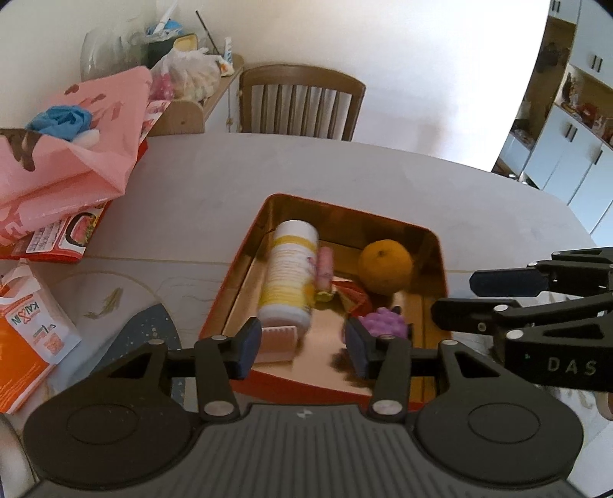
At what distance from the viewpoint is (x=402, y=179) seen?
452 millimetres

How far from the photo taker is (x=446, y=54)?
82.9 centimetres

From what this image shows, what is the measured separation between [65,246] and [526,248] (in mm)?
610

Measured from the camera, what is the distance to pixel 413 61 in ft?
2.866

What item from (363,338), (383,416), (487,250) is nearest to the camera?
(383,416)

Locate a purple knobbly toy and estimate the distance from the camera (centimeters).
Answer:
(383, 321), 21.1 centimeters

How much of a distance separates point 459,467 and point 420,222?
1.250 ft

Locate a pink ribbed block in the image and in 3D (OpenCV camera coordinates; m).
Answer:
(277, 340), at (-0.019, 0.064, 0.205)

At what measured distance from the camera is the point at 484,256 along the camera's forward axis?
35.2 cm

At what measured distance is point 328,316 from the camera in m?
0.267

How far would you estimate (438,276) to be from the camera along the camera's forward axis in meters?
0.249

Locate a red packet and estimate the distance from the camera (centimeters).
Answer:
(354,297), 25.5 centimeters

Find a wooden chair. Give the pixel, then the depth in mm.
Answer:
[299,103], 974 mm

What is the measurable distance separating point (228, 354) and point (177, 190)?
0.338m

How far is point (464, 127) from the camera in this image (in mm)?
1086

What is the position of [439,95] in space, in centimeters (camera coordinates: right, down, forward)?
(58.2, -67.6, 98.2)

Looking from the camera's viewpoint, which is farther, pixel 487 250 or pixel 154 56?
pixel 154 56

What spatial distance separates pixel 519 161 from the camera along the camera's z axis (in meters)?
2.109

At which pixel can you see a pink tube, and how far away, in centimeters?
(326, 262), 28.3 centimeters

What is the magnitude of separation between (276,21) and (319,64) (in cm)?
24.0

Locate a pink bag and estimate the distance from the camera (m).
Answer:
[77, 153], 0.160 m

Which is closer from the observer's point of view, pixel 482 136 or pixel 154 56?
pixel 154 56

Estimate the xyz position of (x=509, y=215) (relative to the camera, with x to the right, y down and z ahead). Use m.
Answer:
(0.395, -0.075, 0.439)
